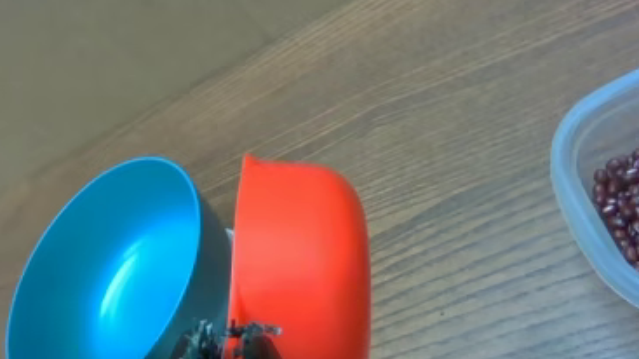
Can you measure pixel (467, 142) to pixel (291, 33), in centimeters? My estimate is 24 cm.
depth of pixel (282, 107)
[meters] Maybe 0.51 m.
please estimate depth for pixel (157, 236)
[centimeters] 42 cm, roughly.
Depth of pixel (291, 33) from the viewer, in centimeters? Maybe 56 cm.
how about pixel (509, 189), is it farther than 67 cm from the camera no
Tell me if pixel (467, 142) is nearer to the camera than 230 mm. no
